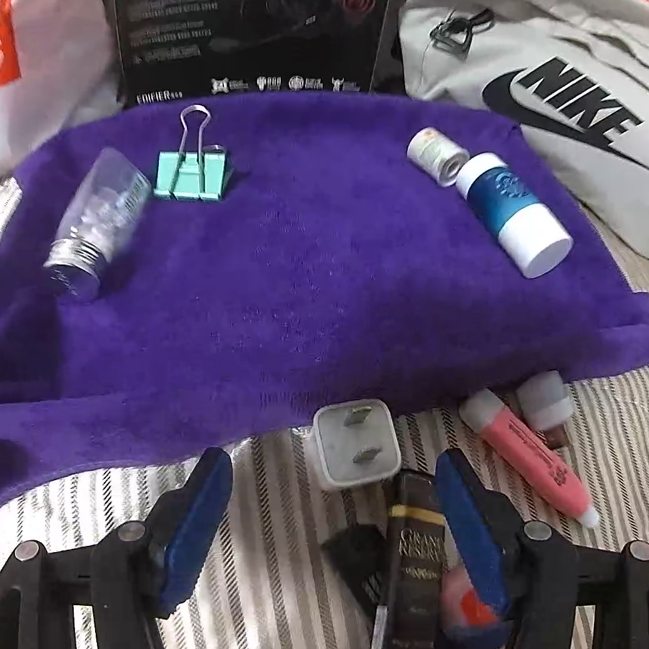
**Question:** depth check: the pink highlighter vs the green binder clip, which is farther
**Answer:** The green binder clip is farther.

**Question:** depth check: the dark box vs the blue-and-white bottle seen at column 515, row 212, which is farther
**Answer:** The blue-and-white bottle is farther.

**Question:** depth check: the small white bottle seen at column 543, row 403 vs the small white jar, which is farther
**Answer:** The small white jar is farther.

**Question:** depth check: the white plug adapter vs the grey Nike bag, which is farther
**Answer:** The grey Nike bag is farther.

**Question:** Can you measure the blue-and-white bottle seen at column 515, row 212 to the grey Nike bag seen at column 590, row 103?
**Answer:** Best guess: 139 millimetres.

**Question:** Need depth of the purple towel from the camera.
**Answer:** It's roughly 177 millimetres from the lens.

